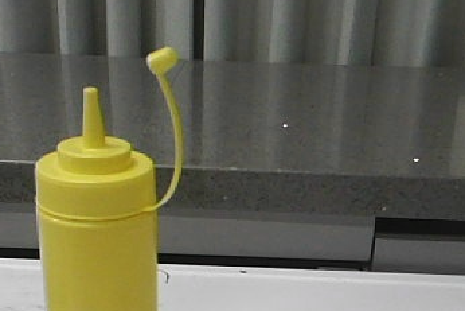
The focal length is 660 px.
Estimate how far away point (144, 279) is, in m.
0.351
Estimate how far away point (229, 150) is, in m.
0.617
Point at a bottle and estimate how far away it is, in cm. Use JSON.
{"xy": [97, 206], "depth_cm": 32.0}
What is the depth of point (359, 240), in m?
0.595
